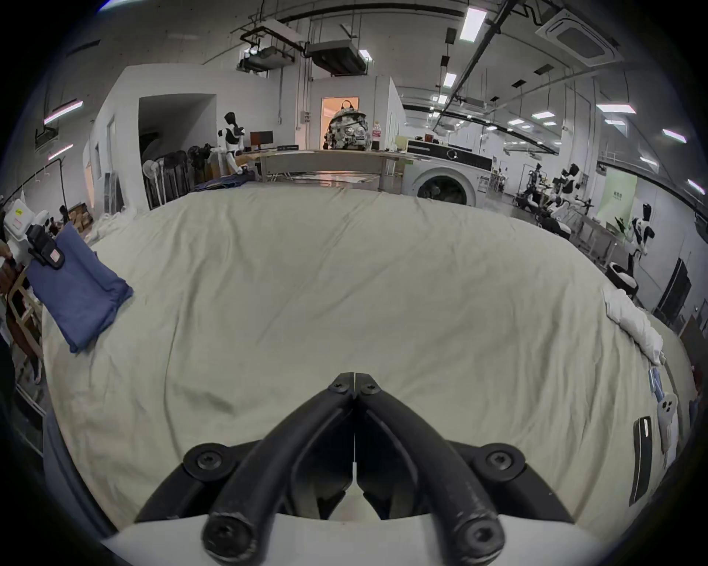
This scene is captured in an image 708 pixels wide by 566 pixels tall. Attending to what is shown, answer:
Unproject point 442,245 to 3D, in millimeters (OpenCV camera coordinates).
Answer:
(192, -81, 425)

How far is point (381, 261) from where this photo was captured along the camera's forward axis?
358 millimetres

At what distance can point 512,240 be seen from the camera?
0.509 meters

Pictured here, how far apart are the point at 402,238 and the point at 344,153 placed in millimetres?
752

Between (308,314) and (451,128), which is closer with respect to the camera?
(308,314)

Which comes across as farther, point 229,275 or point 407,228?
point 407,228

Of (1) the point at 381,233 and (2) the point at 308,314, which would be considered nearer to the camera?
(2) the point at 308,314

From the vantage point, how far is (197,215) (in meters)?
0.519

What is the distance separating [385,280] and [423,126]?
8063 mm

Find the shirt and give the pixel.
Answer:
(76, 295)

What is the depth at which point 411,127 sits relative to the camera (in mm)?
5891

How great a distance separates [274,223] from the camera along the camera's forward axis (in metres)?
0.471

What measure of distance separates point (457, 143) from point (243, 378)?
8278 mm

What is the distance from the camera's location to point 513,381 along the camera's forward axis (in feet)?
0.584

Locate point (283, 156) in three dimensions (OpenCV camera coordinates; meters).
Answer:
(-0.340, -0.615, 0.860)

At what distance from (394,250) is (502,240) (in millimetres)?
373

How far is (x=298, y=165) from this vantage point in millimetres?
940

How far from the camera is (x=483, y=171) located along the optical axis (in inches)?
42.01
